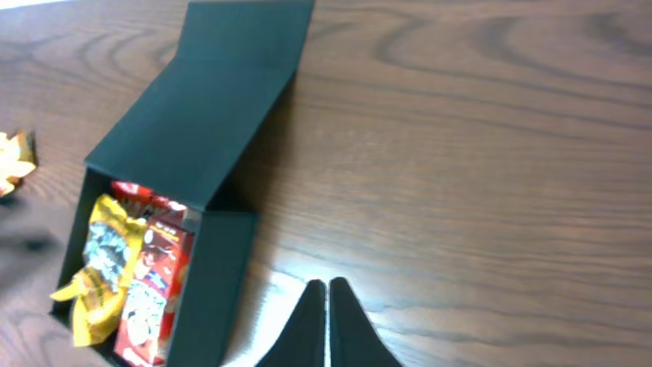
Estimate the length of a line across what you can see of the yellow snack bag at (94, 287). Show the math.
Actual size ~ 13.0 cm
Endpoints: (73, 333), (128, 217)
Size in pixels = sqrt((128 - 73)**2 + (333 - 217)**2) = 128 px
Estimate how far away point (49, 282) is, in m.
0.531
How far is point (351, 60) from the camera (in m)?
0.333
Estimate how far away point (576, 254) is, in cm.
23.7
